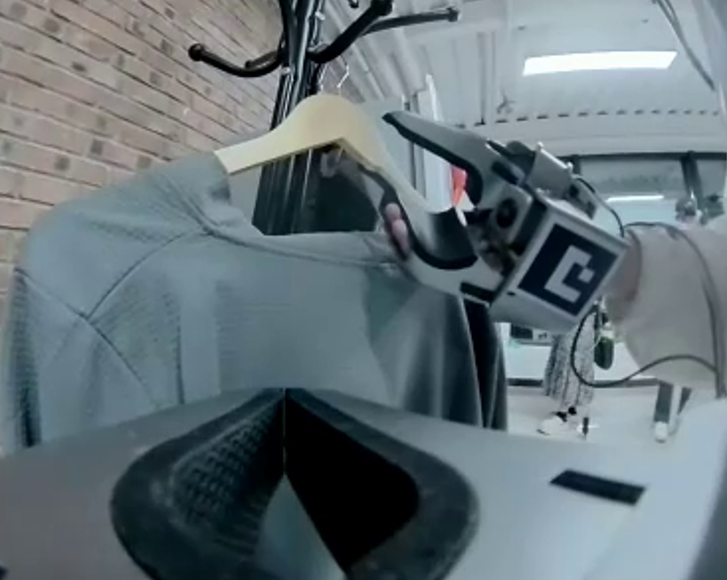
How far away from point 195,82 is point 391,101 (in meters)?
0.579

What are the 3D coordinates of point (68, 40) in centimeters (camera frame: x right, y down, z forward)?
(-58.2, -51.4, 28.2)

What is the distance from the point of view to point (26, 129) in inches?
10.60

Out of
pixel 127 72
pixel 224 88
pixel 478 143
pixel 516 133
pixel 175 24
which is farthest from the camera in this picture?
pixel 516 133

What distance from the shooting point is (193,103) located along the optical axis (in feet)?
2.110

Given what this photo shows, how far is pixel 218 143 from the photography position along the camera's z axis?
0.759m

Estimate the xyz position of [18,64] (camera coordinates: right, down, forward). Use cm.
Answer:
(-61.4, -40.9, 21.0)

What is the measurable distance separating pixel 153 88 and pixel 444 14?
68.6 cm

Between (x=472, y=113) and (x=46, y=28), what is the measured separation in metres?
3.588

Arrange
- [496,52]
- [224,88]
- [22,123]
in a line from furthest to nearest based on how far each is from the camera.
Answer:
1. [496,52]
2. [224,88]
3. [22,123]

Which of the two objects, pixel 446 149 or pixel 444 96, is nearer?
pixel 446 149

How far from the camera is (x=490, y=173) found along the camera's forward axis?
20.8cm

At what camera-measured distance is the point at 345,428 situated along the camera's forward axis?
8.5 centimetres

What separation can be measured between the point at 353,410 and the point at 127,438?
67mm

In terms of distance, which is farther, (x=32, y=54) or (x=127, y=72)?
(x=127, y=72)

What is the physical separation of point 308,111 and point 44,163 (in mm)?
558

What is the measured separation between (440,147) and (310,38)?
23.8cm

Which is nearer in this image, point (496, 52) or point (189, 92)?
point (189, 92)

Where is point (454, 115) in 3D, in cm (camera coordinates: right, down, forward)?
(108.8, -184.5, 300.4)

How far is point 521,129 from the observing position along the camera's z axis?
3.063 metres

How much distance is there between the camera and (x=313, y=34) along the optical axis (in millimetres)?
284

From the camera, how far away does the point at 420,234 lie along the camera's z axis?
20.4 centimetres

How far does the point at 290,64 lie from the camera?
276 mm
